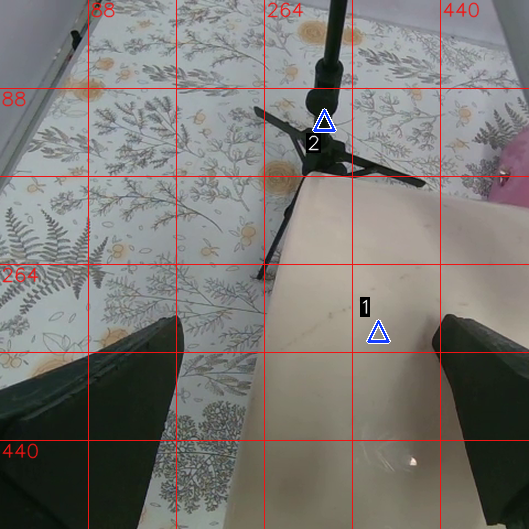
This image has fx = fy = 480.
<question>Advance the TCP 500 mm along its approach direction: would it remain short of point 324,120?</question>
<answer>No</answer>
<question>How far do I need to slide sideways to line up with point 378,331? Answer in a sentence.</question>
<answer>Measured sideways from the fingers, the position of point 378,331 is 22 mm right.</answer>
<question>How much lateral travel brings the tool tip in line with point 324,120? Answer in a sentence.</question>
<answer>Compared with the fingertips, point 324,120 sits off to the side by 7 mm right.</answer>
